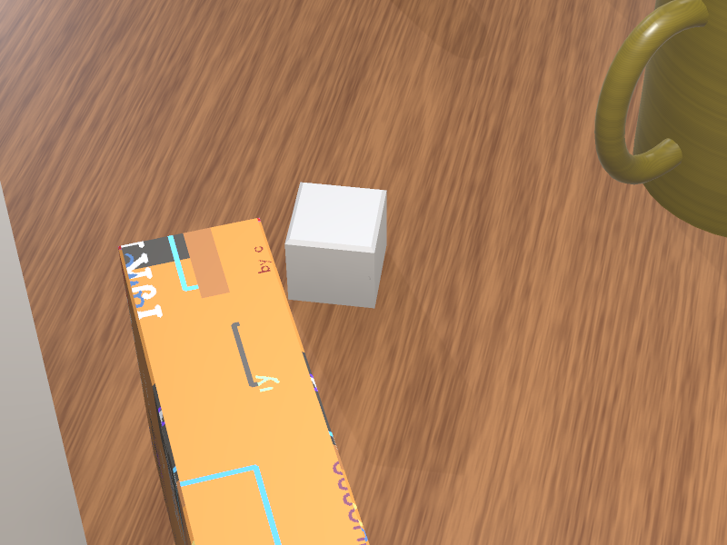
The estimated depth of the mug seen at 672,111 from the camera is 21 inches.
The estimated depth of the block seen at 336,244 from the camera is 21 inches.
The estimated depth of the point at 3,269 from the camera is 13 inches.
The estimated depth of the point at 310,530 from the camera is 15 inches.
